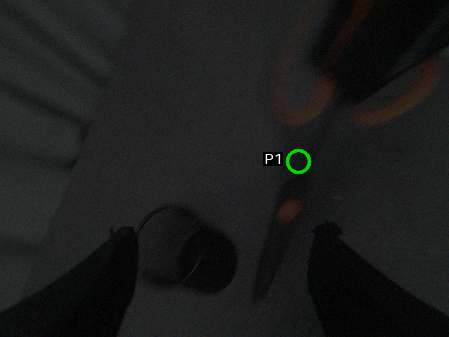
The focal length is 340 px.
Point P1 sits 0.098 m from the gripper's fingertips.
